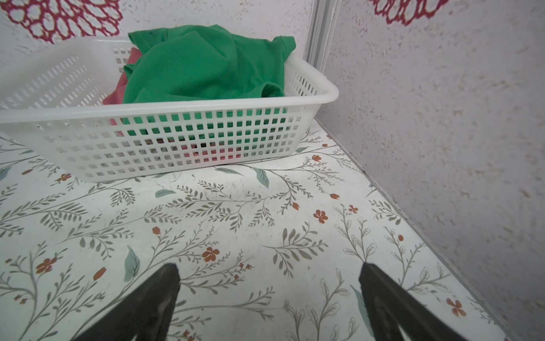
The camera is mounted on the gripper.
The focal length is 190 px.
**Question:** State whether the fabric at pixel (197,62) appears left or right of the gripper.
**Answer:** left

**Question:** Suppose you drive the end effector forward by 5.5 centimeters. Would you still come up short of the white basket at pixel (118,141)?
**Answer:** Yes.

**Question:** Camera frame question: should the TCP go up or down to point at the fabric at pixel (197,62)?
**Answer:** up

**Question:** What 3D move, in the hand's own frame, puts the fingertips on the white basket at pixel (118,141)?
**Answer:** 14.6 centimeters to the left, then 2.4 centimeters up, then 11.6 centimeters forward.

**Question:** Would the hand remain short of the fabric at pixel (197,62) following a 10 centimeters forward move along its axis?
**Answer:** Yes.

